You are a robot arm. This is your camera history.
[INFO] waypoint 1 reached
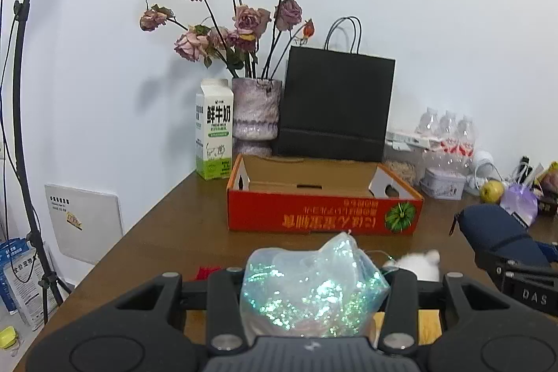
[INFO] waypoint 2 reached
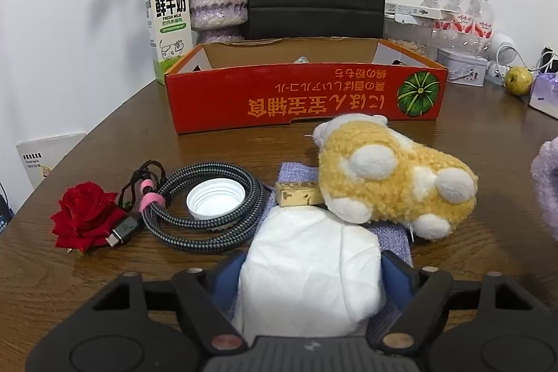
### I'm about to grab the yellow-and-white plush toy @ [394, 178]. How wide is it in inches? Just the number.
2

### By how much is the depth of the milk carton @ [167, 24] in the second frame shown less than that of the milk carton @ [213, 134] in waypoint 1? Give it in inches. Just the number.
8

